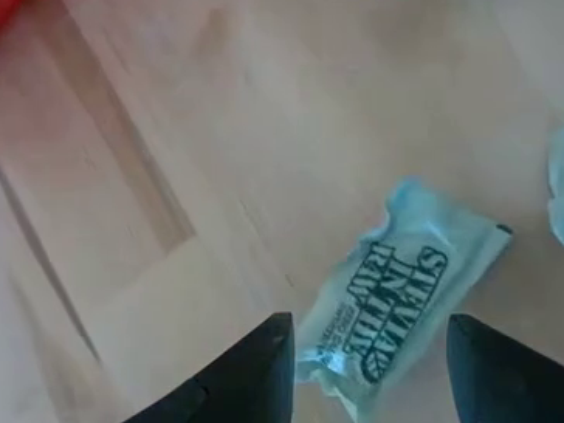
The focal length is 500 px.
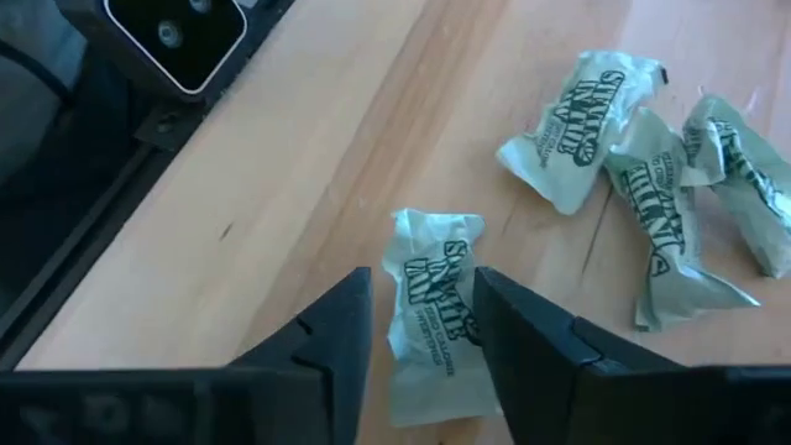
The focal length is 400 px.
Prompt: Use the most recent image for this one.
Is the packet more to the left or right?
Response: Right.

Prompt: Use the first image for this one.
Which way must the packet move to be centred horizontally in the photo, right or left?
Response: Left.

